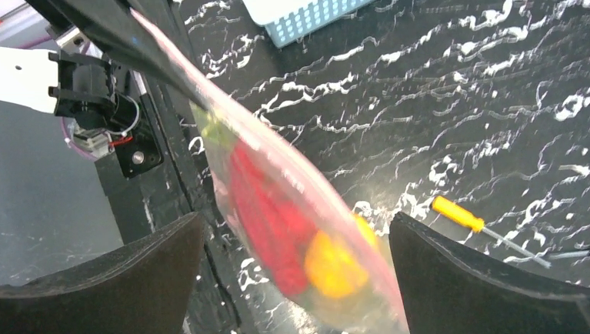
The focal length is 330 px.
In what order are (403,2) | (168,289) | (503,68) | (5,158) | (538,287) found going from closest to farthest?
(538,287)
(168,289)
(503,68)
(403,2)
(5,158)

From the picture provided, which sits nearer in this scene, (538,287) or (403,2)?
(538,287)

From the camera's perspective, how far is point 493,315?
2.66 inches

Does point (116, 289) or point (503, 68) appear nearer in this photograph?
point (116, 289)

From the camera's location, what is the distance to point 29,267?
537 mm

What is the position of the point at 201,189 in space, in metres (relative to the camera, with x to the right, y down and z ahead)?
(-0.144, 0.035, 0.519)

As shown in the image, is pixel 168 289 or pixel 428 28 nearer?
pixel 168 289

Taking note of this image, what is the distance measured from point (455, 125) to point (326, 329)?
1.106 feet

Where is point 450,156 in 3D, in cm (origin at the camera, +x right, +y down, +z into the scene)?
(21.8, -1.5, 46.4)

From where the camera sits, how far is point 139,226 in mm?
519

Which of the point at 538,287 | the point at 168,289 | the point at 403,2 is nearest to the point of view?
the point at 538,287

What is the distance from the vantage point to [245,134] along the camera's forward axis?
16.2 cm

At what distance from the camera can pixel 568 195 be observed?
430 millimetres

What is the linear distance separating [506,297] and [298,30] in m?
0.51

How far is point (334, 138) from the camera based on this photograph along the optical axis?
1.627ft

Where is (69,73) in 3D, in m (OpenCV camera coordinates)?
(-0.282, -0.117, 0.420)

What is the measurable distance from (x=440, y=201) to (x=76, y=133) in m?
0.59

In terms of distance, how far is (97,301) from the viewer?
0.07m

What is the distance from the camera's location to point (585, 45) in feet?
1.52

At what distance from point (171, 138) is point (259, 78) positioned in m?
0.17

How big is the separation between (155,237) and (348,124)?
41.6 cm

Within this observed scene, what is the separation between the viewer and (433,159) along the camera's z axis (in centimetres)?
46.7

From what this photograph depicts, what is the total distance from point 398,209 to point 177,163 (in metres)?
0.34
